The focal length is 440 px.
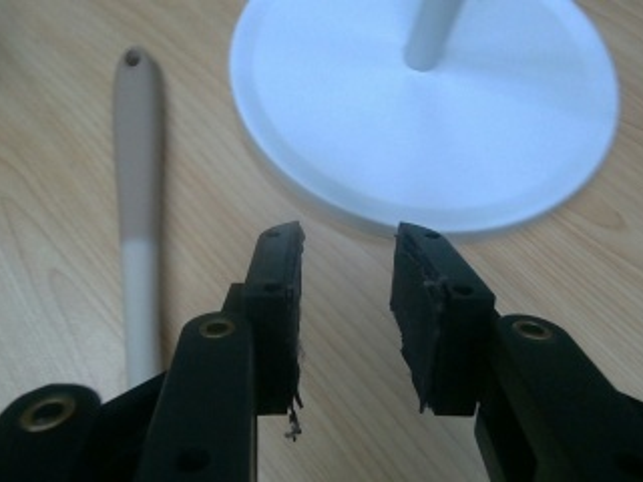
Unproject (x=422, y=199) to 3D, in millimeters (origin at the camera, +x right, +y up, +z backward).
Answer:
(47, 19, -207)

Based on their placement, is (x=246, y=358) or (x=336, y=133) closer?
(x=246, y=358)

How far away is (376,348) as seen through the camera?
190mm

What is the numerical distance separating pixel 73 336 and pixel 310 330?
4.05 inches

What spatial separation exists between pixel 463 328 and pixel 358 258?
0.130 metres

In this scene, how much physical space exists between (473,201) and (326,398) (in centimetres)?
11.2

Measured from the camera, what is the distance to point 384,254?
0.207 m

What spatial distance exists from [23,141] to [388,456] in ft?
0.769

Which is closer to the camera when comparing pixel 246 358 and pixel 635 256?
pixel 246 358

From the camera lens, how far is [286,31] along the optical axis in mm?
244

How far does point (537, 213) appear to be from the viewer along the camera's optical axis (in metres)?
0.206

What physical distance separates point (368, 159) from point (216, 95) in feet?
0.310

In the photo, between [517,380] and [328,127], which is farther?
[328,127]

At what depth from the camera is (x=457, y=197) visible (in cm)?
20.8

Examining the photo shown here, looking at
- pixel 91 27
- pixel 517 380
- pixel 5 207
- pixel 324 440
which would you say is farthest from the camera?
pixel 91 27

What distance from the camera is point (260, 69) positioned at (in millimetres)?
233

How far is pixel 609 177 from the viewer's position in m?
0.228

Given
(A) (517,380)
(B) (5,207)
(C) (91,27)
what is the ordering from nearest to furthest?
1. (A) (517,380)
2. (B) (5,207)
3. (C) (91,27)

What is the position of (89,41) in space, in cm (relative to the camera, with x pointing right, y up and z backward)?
(-13.7, 11.8, -25.1)

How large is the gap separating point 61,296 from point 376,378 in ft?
0.473

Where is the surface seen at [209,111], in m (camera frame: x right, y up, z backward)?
(-0.061, 0.070, -0.235)

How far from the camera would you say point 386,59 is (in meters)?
0.239

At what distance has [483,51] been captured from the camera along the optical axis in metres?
0.245
